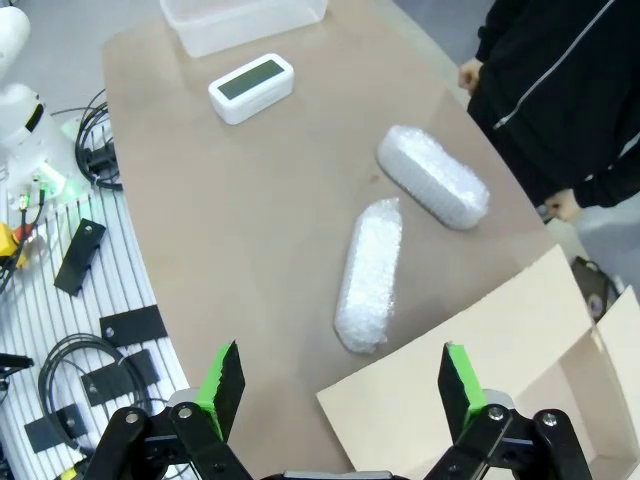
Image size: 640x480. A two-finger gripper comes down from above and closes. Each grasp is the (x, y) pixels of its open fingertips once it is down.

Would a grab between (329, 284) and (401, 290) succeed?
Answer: Yes

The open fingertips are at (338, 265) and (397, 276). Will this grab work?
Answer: Yes

